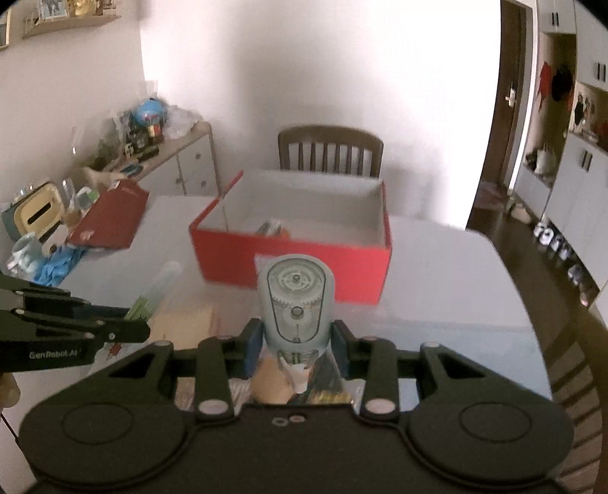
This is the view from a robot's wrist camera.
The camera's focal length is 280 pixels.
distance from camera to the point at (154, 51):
38.0 in
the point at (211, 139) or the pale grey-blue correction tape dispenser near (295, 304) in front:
the pale grey-blue correction tape dispenser near (295, 304)
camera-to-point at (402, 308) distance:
15.7 in
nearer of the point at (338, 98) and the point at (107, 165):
the point at (107, 165)
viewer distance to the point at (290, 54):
37.2 in
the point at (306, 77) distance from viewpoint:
39.5 in
